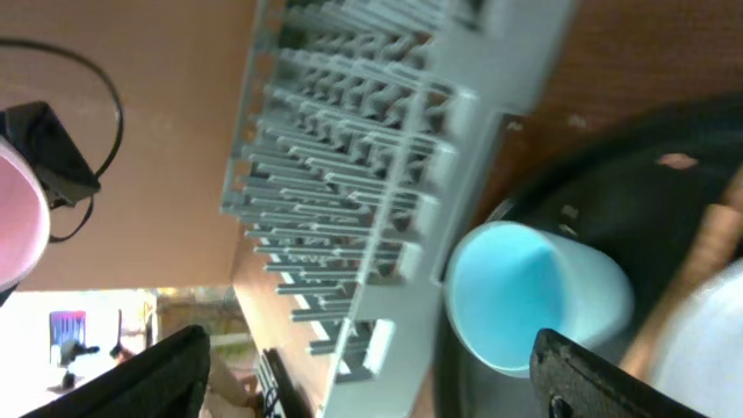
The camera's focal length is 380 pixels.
**Left/right offset of the round tray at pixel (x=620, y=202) with respect to the end effector?**
6 inches right.

